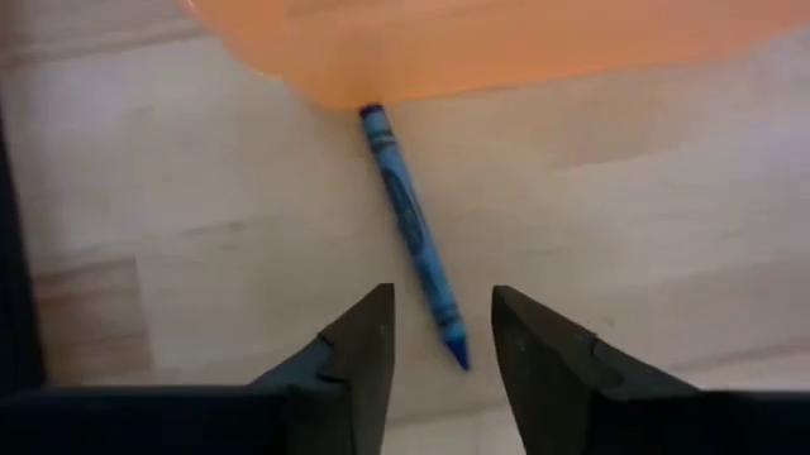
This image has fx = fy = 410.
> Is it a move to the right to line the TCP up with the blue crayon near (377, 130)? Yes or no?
no
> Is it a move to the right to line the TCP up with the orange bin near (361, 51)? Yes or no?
no
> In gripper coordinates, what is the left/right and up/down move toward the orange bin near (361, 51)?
left by 2.6 cm / up by 6.5 cm
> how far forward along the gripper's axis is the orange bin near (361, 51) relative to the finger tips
5.4 cm
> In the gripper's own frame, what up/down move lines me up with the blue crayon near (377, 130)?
up by 4.0 cm
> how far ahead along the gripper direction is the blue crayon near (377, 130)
4.3 cm
